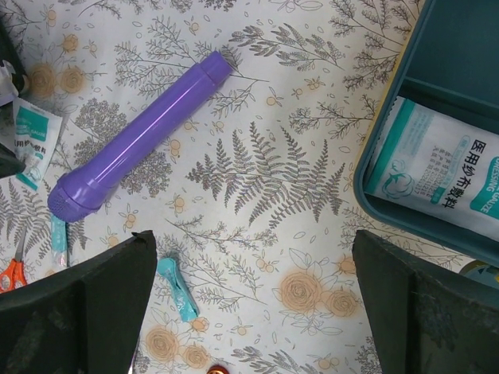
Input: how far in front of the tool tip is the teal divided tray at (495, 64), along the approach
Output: 0.100 m
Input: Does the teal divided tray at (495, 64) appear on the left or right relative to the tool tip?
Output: right
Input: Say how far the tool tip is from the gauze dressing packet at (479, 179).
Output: 0.136 m
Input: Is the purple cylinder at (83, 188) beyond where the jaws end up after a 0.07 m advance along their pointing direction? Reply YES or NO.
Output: YES
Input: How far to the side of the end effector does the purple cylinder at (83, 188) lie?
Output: 0.171 m to the left
